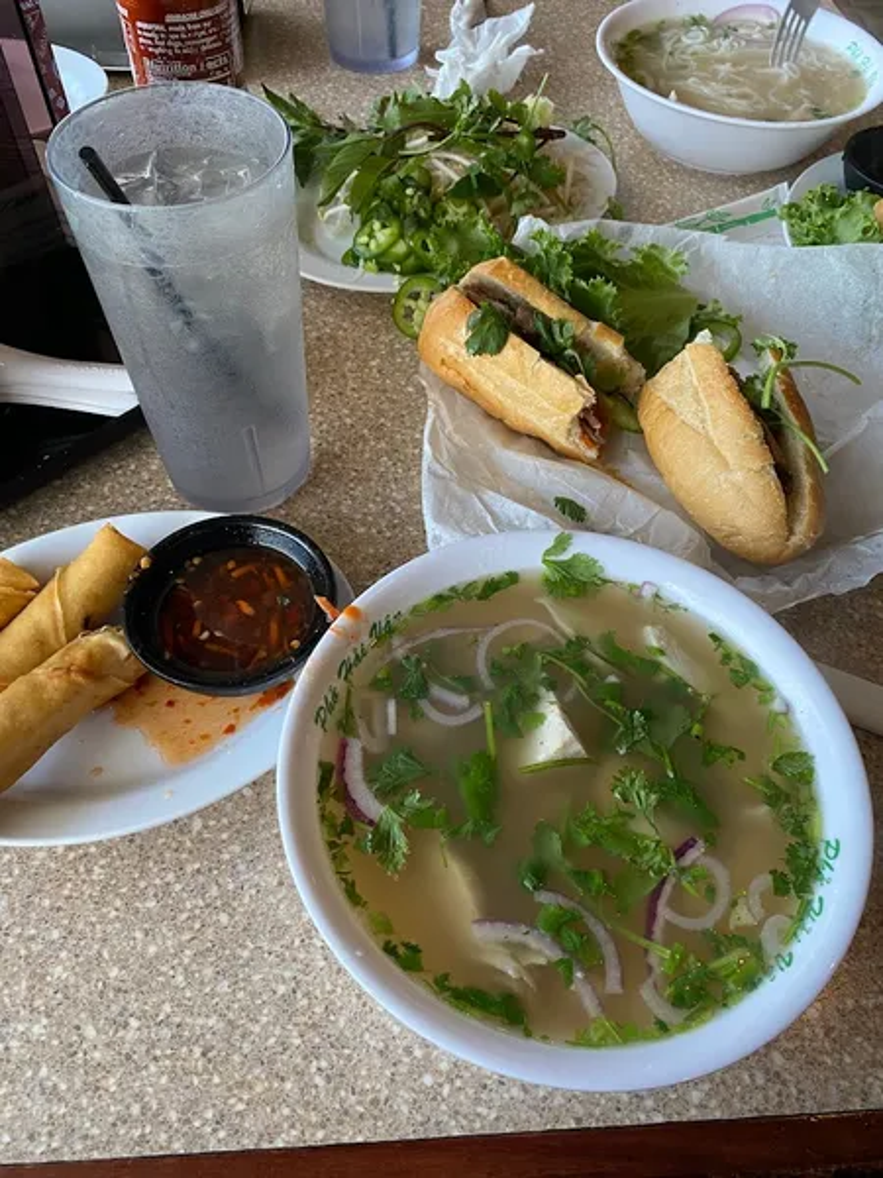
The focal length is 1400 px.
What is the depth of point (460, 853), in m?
0.511
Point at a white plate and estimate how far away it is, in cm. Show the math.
Pixel: (365, 281)
Edge pixels: (303, 262), (613, 171)
Size in pixels = √((613 - 303)² + (262 - 171)²) = 323 px
Physical size ≈ 18.1 cm
Distance from the camera = focal length × physical size / size in pixels = 1400 × 18.1 / 323 = 78.5 cm
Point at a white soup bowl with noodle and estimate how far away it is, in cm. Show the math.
Pixel: (418, 992)
Edge pixels: (301, 680), (848, 945)
Size in pixels = √((848 - 301)² + (945 - 680)²) = 608 px
Physical size ≈ 21.4 cm
Distance from the camera = focal length × physical size / size in pixels = 1400 × 21.4 / 608 = 49.3 cm
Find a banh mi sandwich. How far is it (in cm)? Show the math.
Pixel: (736, 452)
Edge pixels: (675, 356), (801, 552)
Size in pixels = √((801 - 675)² + (552 - 356)²) = 233 px
Physical size ≈ 10.2 cm
Distance from the camera = focal length × physical size / size in pixels = 1400 × 10.2 / 233 = 61.3 cm
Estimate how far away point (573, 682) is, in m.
0.552
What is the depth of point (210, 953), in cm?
52.8
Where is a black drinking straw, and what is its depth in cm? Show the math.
Pixel: (146, 250)
Edge pixels: (85, 146), (232, 370)
Size in pixels = √((232 - 85)² + (370 - 146)²) = 268 px
Physical size ≈ 10.6 cm
Distance from the camera = focal length × physical size / size in pixels = 1400 × 10.6 / 268 = 55.4 cm
